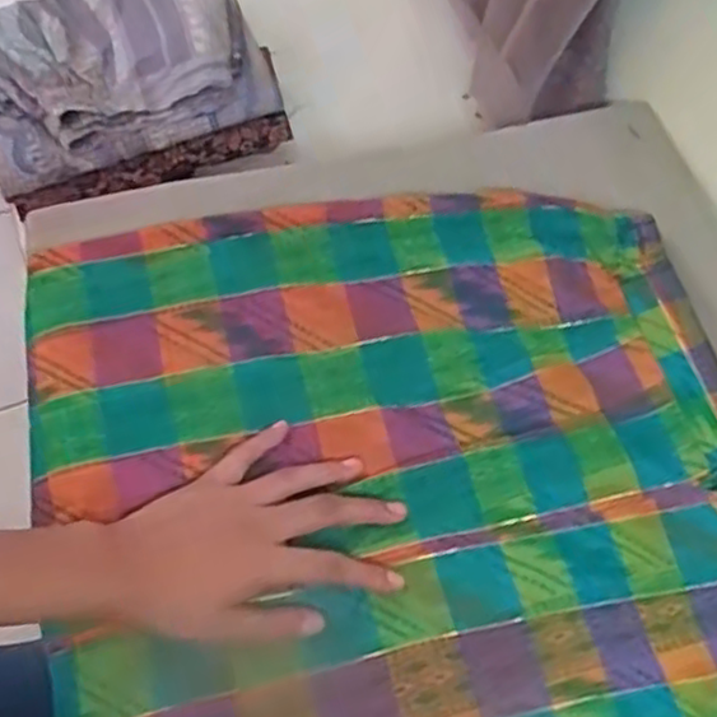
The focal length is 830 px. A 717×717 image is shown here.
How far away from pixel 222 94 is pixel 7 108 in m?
0.183

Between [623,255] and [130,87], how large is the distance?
42.5 cm

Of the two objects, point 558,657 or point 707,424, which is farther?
point 707,424

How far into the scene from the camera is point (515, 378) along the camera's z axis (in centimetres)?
54.1

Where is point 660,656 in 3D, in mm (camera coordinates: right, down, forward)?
(167, 165, 480)

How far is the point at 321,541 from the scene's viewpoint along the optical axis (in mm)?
481

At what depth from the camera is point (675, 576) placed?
49.8 cm

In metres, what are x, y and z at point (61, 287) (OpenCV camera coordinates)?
(-0.203, -0.049, 0.557)

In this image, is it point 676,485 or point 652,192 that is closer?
point 676,485

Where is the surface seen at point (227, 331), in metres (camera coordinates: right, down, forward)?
(-0.087, -0.018, 0.547)

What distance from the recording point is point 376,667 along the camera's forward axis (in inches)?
18.33

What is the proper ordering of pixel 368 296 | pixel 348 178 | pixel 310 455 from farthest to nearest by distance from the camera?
pixel 348 178, pixel 368 296, pixel 310 455

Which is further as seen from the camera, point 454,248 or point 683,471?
point 454,248

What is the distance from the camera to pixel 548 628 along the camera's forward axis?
1.568 feet

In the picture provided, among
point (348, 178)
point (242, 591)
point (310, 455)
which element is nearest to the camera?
point (242, 591)

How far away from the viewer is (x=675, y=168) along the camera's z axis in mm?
621

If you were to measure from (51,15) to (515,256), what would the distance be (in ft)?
1.574

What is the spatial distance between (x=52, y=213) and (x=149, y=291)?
116 millimetres

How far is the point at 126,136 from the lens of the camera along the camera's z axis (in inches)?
27.58

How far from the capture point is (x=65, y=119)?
0.666m

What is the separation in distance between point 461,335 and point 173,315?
19.0 cm

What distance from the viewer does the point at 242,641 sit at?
0.461 metres

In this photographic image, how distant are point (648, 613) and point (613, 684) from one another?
47 millimetres
